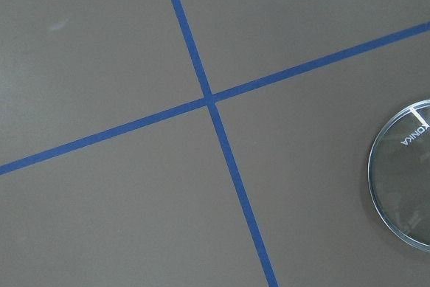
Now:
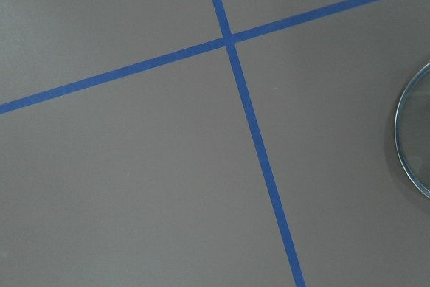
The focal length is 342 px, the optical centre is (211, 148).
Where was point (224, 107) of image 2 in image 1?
[208, 162]
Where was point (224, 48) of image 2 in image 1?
[206, 107]
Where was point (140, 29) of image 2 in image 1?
[127, 92]
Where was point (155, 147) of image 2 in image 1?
[144, 202]
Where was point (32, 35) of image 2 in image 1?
[25, 101]
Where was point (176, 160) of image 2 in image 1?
[165, 214]
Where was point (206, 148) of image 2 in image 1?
[193, 202]
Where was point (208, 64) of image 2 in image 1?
[191, 122]
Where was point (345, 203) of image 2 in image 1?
[327, 248]
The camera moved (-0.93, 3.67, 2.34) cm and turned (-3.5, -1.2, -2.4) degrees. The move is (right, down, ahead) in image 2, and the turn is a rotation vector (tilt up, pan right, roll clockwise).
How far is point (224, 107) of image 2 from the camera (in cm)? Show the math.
Same point in image 1: (208, 162)
Lens distortion: small
With the camera's turn undone = (208, 162) rotated by (3.5, 1.2, 2.4) degrees = (215, 141)
Parallax in y = 141 - 107 = 34 px
Pixels from centre = 141 - 148 = -7 px
Depth = (focal length * move down - pixels from centre * move ahead) / parallax = (342 * 3.67 - (-7) * 2.34) / 34 = (1255.14 - (-16.38)) / 34 = 1271.52 / 34 = 37.4 cm
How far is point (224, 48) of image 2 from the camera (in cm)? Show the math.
Same point in image 1: (206, 107)
Lens distortion: small
With the camera's turn undone = (206, 107) rotated by (3.5, 1.2, 2.4) degrees = (215, 86)
Parallax in y = 86 - 48 = 38 px
Pixels from centre = 86 - 148 = -62 px
Depth = (focal length * move down - pixels from centre * move ahead) / parallax = (342 * 3.67 - (-62) * 2.34) / 38 = (1255.14 - (-145.08)) / 38 = 1400.22 / 38 = 36.8 cm
